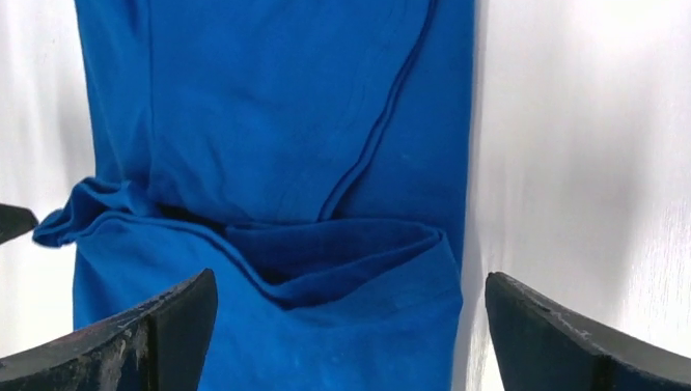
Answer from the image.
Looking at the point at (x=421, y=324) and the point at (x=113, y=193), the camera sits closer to the point at (x=421, y=324).
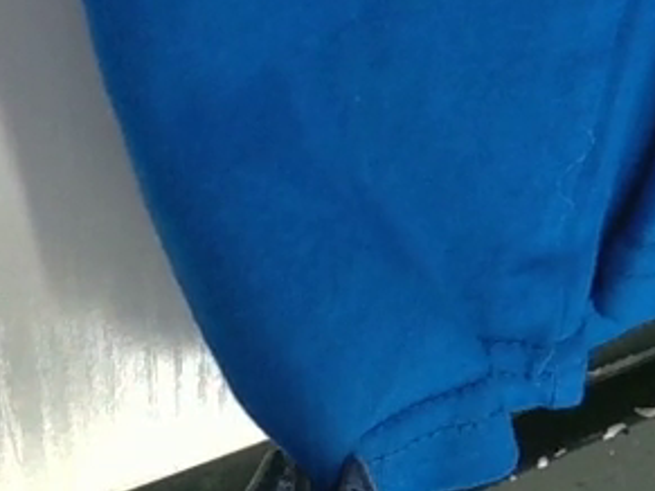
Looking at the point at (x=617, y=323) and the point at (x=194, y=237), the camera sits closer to the point at (x=194, y=237).
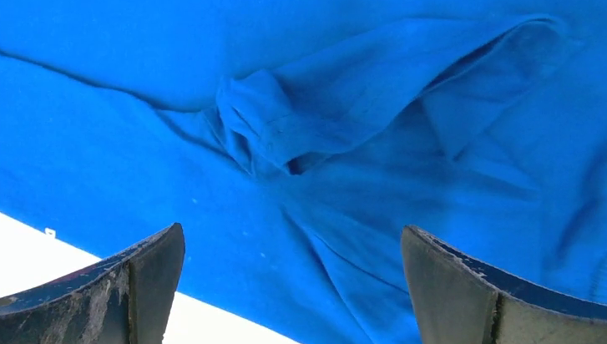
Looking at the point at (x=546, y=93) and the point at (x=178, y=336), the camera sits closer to the point at (x=546, y=93).
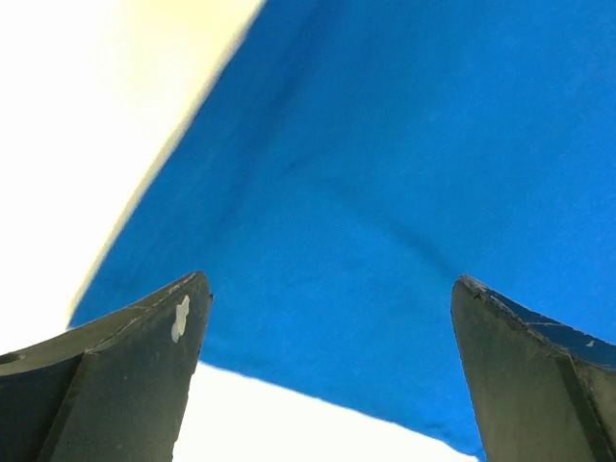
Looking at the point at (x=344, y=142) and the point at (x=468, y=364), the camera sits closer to the point at (x=468, y=364).
